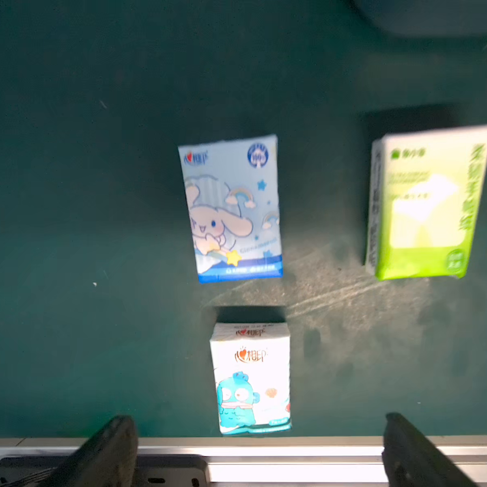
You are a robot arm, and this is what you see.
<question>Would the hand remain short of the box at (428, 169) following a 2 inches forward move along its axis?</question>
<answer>Yes.</answer>
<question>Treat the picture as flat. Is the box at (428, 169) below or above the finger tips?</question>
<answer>Above.</answer>
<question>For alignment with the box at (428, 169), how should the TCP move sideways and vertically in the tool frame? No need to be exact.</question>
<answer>3 inches right, 3 inches up.</answer>
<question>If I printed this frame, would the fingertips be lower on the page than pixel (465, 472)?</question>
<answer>No.</answer>
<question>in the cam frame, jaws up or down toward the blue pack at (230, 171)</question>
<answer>Up.</answer>
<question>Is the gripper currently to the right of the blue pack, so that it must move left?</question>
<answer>Yes.</answer>
